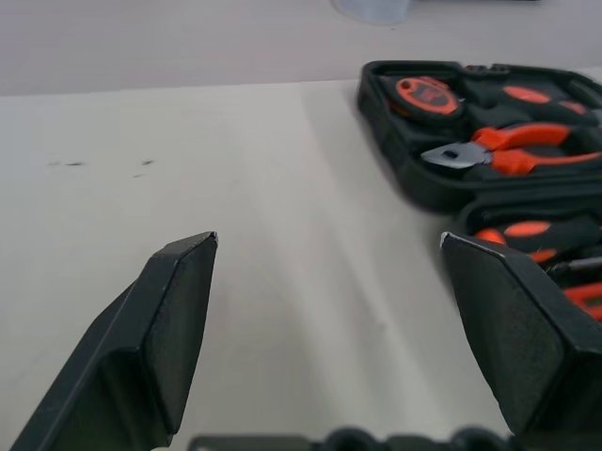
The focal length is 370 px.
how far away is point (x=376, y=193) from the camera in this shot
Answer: Estimated at 0.236 m.
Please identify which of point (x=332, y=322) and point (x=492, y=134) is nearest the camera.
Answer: Point (x=332, y=322) is closer.
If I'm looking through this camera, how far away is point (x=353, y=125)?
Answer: Roughly 0.281 m from the viewpoint.
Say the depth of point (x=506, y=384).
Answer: Roughly 0.072 m.
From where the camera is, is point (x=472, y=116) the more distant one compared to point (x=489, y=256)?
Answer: yes
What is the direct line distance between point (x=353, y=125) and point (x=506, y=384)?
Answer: It comes to 0.235 m.
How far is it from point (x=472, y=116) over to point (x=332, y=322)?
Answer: I'd say 0.188 m.
